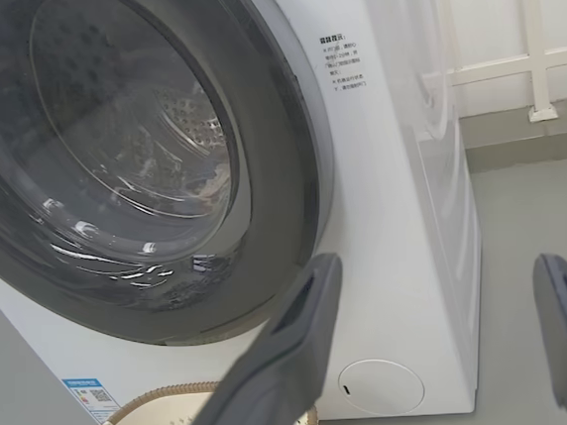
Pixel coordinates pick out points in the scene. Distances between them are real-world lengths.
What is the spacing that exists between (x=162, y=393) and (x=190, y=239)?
0.226 m

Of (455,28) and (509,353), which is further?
(455,28)

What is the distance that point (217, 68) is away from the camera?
0.392m

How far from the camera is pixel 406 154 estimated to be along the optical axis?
0.415 m

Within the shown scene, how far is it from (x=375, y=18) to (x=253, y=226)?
21.1 centimetres

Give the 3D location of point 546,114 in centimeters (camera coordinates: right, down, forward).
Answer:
(63.1, -23.9, 107.6)

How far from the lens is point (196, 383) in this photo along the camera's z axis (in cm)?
64.2

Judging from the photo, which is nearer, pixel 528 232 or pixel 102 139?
pixel 102 139

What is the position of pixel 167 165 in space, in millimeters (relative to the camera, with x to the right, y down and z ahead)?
(-117, -49, 561)

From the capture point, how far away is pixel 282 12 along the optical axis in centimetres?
38.7

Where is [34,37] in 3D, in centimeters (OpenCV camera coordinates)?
(-24.0, -17.4, 54.9)

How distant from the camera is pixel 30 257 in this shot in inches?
23.87

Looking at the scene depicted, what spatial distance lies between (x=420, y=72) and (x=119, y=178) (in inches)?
13.71

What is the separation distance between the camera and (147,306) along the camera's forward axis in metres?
0.573

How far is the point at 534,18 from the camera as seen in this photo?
3.176 feet

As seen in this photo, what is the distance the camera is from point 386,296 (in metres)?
0.504

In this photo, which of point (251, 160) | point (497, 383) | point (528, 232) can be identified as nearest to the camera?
point (251, 160)

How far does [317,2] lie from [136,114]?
247 mm

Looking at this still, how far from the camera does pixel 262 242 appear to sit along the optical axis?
0.468m

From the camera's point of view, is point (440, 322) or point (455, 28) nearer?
point (440, 322)

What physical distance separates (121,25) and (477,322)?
0.540m

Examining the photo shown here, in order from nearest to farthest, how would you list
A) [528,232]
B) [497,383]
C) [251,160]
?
[251,160] < [497,383] < [528,232]

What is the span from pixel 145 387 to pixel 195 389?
0.379 ft
